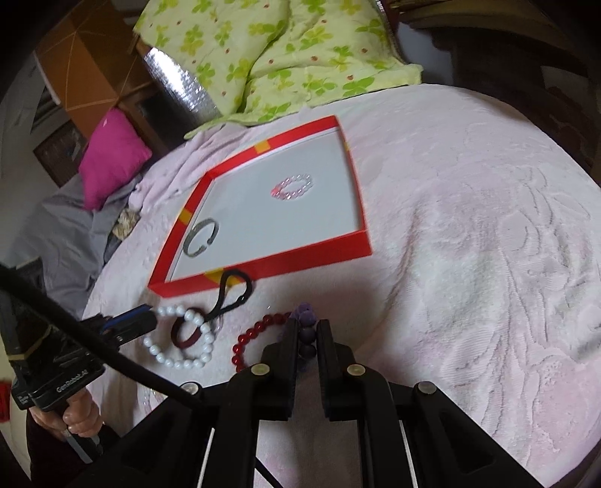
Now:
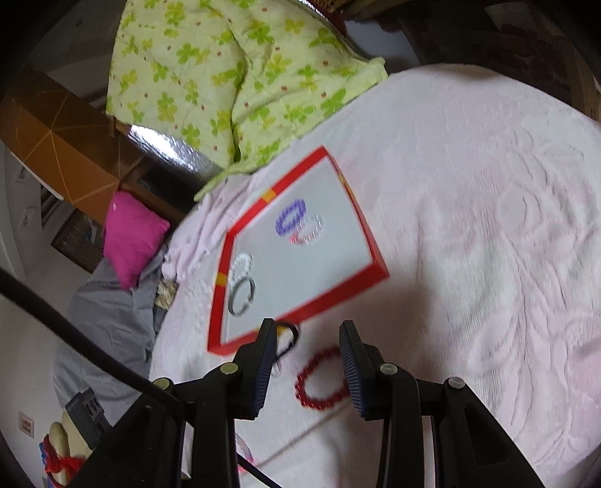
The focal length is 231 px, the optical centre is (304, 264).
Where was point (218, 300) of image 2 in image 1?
[175, 237]
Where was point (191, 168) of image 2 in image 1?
[191, 106]
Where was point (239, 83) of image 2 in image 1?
[272, 40]
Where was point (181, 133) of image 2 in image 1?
[196, 69]
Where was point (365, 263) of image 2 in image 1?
[348, 232]
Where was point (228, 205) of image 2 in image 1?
[216, 150]
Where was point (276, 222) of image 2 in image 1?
[261, 173]
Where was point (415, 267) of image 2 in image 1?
[402, 252]
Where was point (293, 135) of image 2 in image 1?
[305, 103]
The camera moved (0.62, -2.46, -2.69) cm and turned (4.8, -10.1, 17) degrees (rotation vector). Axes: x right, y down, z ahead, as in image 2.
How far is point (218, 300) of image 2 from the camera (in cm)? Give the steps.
Same point in image 1: (175, 237)
Lens distortion: too large to triangulate
Estimated depth ~ 36.1 cm
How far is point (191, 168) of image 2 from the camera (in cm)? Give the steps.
Same point in image 1: (191, 106)
Lens distortion: too large to triangulate
Estimated depth ~ 98.2 cm
